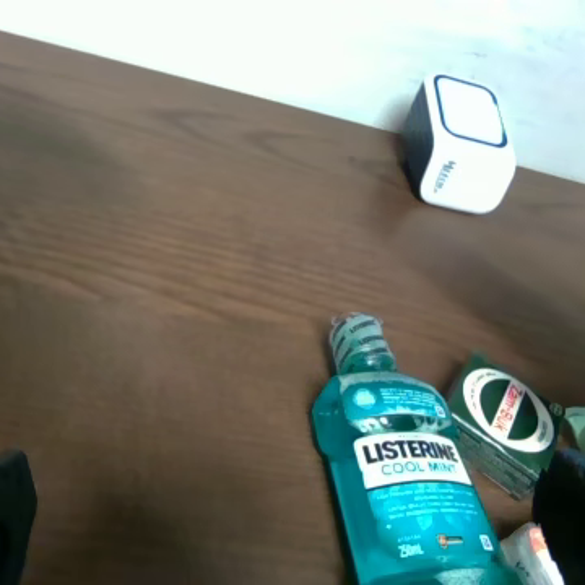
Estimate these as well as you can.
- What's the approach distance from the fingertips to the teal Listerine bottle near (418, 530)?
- 8.2 cm
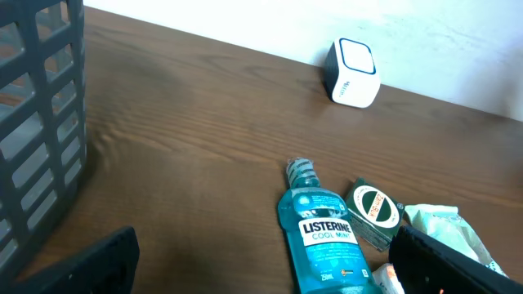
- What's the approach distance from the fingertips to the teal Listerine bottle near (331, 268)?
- 8.1 cm
